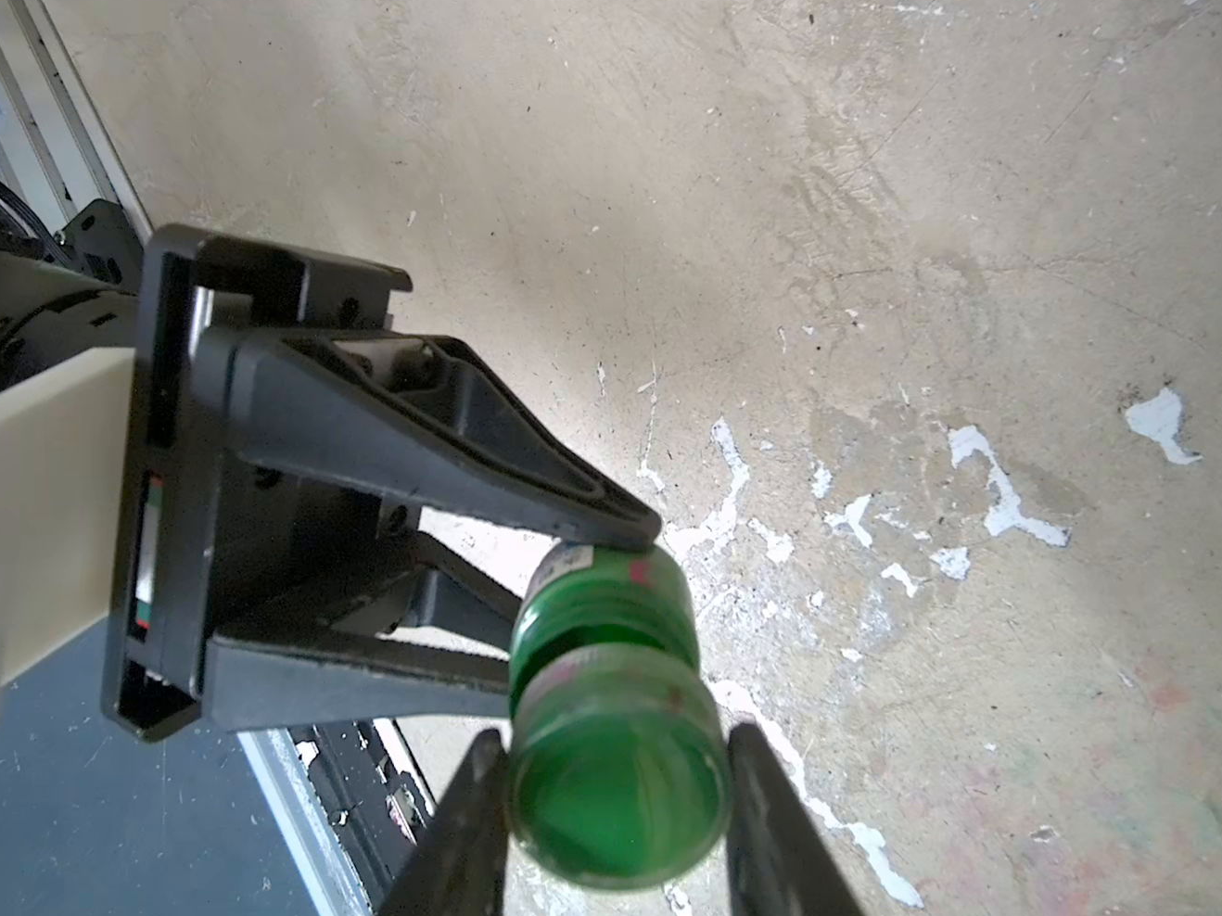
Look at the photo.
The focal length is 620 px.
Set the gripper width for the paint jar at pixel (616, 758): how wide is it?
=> Approximately 1.1 inches.
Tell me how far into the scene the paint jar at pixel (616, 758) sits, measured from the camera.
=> Approximately 3.3 inches.
